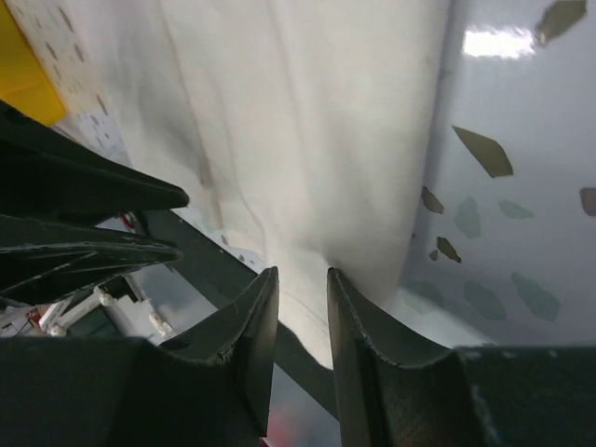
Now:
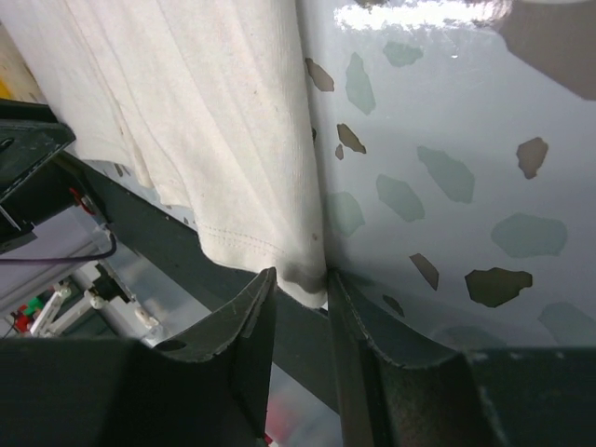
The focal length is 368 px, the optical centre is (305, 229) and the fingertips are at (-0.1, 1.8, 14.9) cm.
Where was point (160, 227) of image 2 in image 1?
[210, 257]
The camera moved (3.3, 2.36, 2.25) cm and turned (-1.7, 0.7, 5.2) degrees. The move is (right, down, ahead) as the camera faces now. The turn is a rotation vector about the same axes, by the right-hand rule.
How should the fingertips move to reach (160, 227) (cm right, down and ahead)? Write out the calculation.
In image 1: (210, 257)
Lens distortion: small
Corrected for the turn = (210, 257) rotated by (1.7, -0.7, -5.2) degrees = (208, 255)
Parallax in x = 208 - 160 = 48 px
Pixels from centre = 208 - 305 = -97 px
Depth = (focal length * move right - pixels from centre * move ahead) / parallax = (368 * 3.3 - (-97) * 2.25) / 48 = (1214.4 - (-218.25)) / 48 = 1432.65 / 48 = 29.8 cm
Right of the camera = (x - centre x) * depth / focal length = (160 - 305) * 29.8 / 368 = -11.7 cm
Down from the camera = (y - centre y) * depth / focal length = (227 - 229) * 29.8 / 368 = -0.2 cm
Offset = (right, down, depth) - fingertips = (-11.7, -0.2, 29.8) - (-0.1, 1.8, 14.9) = (-11.6, -2.0, 14.9) cm
Between the fingers? no
